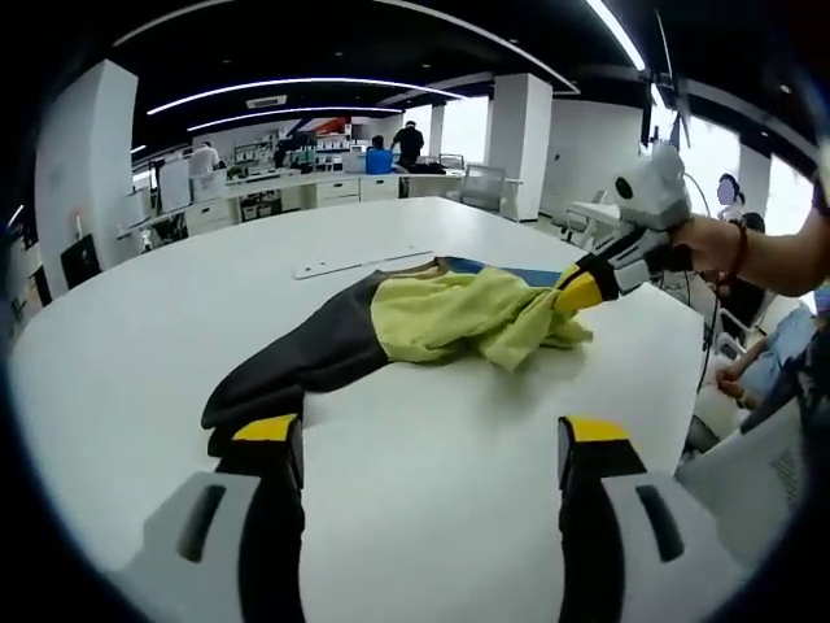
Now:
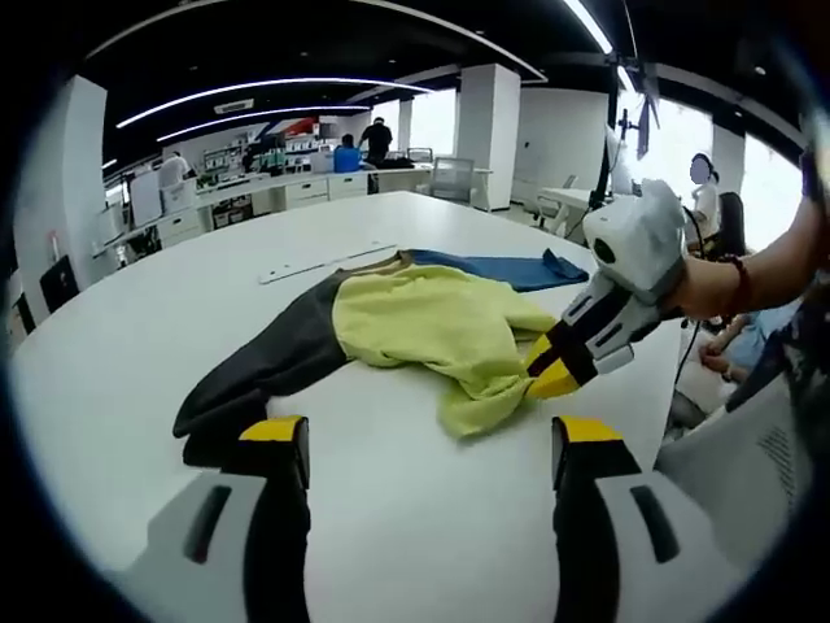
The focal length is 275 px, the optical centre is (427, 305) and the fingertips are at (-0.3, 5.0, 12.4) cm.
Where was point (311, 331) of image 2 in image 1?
[351, 330]
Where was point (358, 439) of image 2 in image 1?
[396, 437]
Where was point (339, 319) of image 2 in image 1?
[378, 321]
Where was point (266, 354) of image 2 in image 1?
[304, 351]
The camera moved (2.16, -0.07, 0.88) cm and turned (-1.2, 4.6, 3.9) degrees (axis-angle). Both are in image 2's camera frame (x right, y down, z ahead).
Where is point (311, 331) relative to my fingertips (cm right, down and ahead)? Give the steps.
Same point in image 1: (351, 330)
Lens distortion: too large to triangulate
Estimated depth ~ 30.5 cm
Right of the camera ~ -13.7 cm
Down from the camera ~ 3.1 cm
Offset = (right, down, depth) - fingertips = (-13.7, 3.1, 30.5) - (-0.3, 5.0, 12.4) = (-13.4, -1.9, 18.1) cm
Is that point where the fingertips would close? no
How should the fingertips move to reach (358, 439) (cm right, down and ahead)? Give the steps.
Same point in image 1: (396, 437)
Lens distortion: too large to triangulate
Estimated depth ~ 20.5 cm
Right of the camera ~ -5.8 cm
Down from the camera ~ 11.2 cm
Offset = (right, down, depth) - fingertips = (-5.8, 11.2, 20.5) - (-0.3, 5.0, 12.4) = (-5.5, 6.2, 8.1) cm
Is that point where the fingertips would close? no
